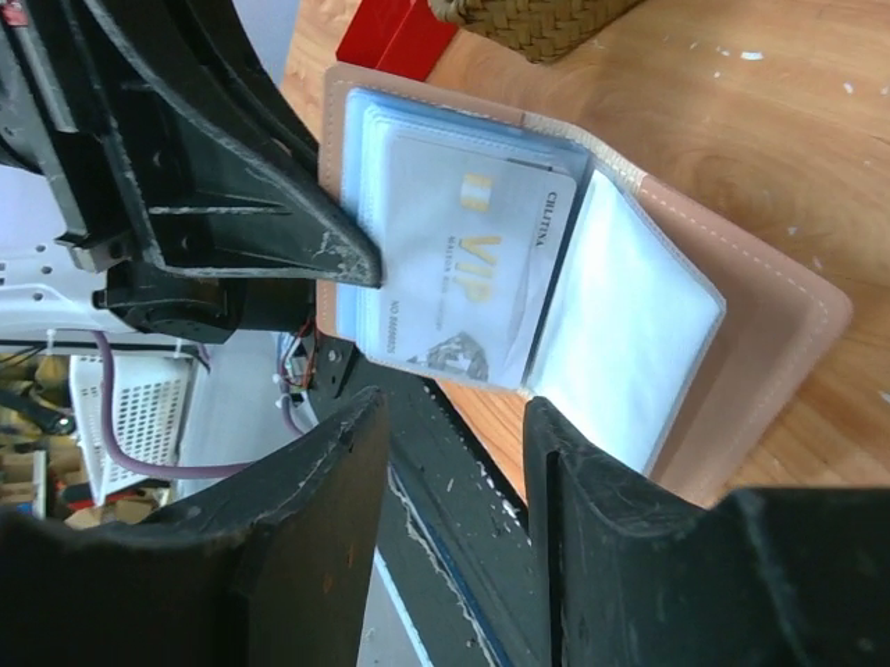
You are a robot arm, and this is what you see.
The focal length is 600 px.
I'm trying to figure out which is farther from the gripper's fingertips, the card holder near [669, 385] or the tan cover near [789, 313]. Which is it?
the tan cover
Going by the photo, to move the white VIP card to where the tan cover near [789, 313] is, would you go right or left?
right
fingertips past the white VIP card after moving the gripper 2 cm forward? (Y/N)
N
Up or down: where is the white VIP card in the image relative to the tan cover near [789, 313]?
up
